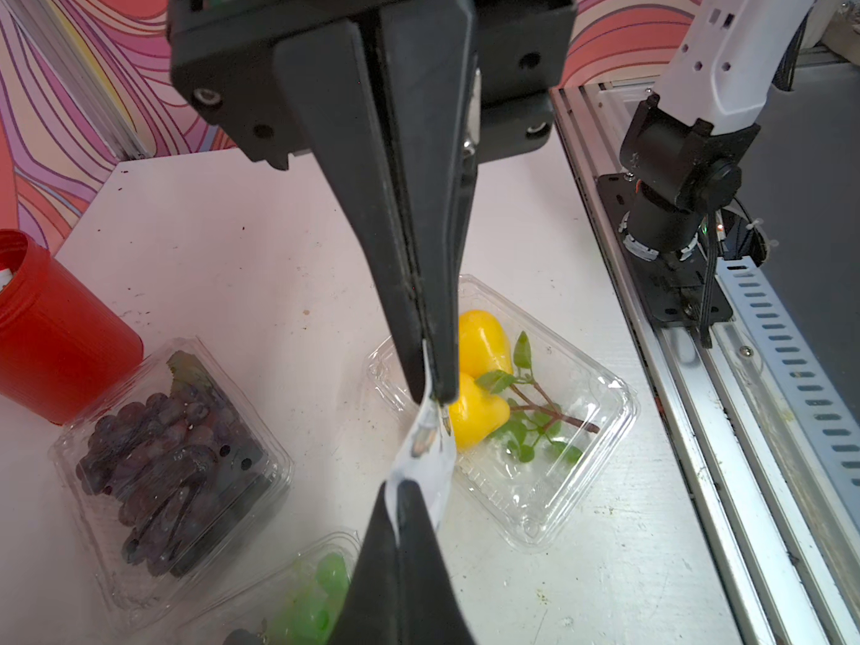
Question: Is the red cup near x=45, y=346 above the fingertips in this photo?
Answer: Yes

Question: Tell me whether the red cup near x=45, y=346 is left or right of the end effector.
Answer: Left

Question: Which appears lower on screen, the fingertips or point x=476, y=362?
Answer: The fingertips

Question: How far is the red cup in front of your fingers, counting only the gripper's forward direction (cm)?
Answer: 22.7 cm

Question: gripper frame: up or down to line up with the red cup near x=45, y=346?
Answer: Down

